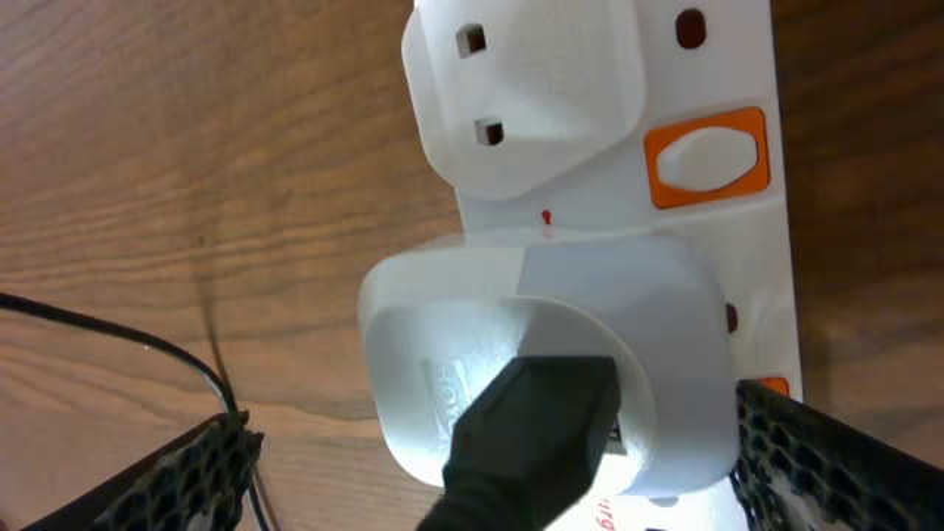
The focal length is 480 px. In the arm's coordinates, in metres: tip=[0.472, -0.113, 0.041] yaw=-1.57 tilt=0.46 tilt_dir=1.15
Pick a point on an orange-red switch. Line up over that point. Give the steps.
Orange-red switch: pixel (708, 157)
Going straight down, the gripper lands at: (466, 438)
Offset right in the picture ~ 0.037 m
Offset up in the picture ~ 0.055 m
Picture right, in the arm's axes = (cos(yaw), sin(yaw)) = (cos(-1.57), sin(-1.57)) = (0.001, -1.000)
Picture up, in the arm's axes = (-sin(yaw), cos(yaw)) = (1.000, 0.001)
Move = offset right * picture right + offset up * picture up = 0.037 * (0.001, -1.000) + 0.055 * (1.000, 0.001) = (0.055, -0.037) m
New position = tip + move = (0.472, -0.113) + (0.055, -0.037) = (0.527, -0.150) m
Length of the move = sqrt(0.055**2 + (-0.037)**2) = 0.066 m
Lined up already (within 0.02 m)? 0.066 >= 0.02, so no
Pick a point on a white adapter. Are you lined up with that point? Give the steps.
White adapter: pixel (487, 332)
Going straight down, the gripper lands at: (466, 438)
Offset right in the picture ~ 0.007 m
Offset up in the picture ~ 0.028 m
Picture right, in the arm's axes = (cos(yaw), sin(yaw)) = (cos(-1.57), sin(-1.57)) = (0.001, -1.000)
Picture up, in the arm's axes = (-sin(yaw), cos(yaw)) = (1.000, 0.001)
Move = offset right * picture right + offset up * picture up = 0.007 * (0.001, -1.000) + 0.028 * (1.000, 0.001) = (0.028, -0.007) m
New position = tip + move = (0.472, -0.113) + (0.028, -0.007) = (0.500, -0.120) m
Length of the move = sqrt(0.028**2 + (-0.007)**2) = 0.029 m
Lined up (within 0.02 m)? 0.029 >= 0.02, so no
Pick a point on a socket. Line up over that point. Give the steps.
Socket: pixel (592, 89)
Going straight down, the gripper lands at: (466, 438)
Offset right in the picture ~ 0.016 m
Offset up in the picture ~ 0.067 m
Picture right, in the arm's axes = (cos(yaw), sin(yaw)) = (cos(-1.57), sin(-1.57)) = (0.001, -1.000)
Picture up, in the arm's axes = (-sin(yaw), cos(yaw)) = (1.000, 0.001)
Move = offset right * picture right + offset up * picture up = 0.016 * (0.001, -1.000) + 0.067 * (1.000, 0.001) = (0.067, -0.016) m
New position = tip + move = (0.472, -0.113) + (0.067, -0.016) = (0.539, -0.129) m
Length of the move = sqrt(0.067**2 + (-0.016)**2) = 0.069 m
Lined up already (within 0.02 m)? 0.069 >= 0.02, so no
